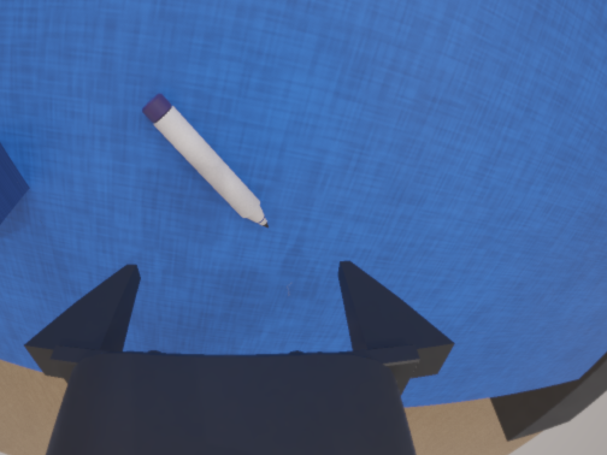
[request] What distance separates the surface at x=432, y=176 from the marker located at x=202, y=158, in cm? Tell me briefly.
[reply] The straight-line distance between the surface at x=432, y=176 and the marker located at x=202, y=158 is 11.9 cm.
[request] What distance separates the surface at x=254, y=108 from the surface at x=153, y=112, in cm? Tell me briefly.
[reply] The straight-line distance between the surface at x=254, y=108 and the surface at x=153, y=112 is 4.5 cm.
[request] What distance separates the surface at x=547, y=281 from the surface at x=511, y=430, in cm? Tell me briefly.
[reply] The straight-line distance between the surface at x=547, y=281 and the surface at x=511, y=430 is 143.5 cm.
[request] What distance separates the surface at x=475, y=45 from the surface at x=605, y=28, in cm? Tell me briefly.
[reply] The straight-line distance between the surface at x=475, y=45 and the surface at x=605, y=28 is 10.0 cm.
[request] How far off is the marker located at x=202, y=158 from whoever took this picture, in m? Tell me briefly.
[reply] The marker located at x=202, y=158 has a depth from the camera of 0.157 m.
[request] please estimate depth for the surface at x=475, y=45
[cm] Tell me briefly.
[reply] Along the camera's viewing axis, the surface at x=475, y=45 is 15.0 cm out.
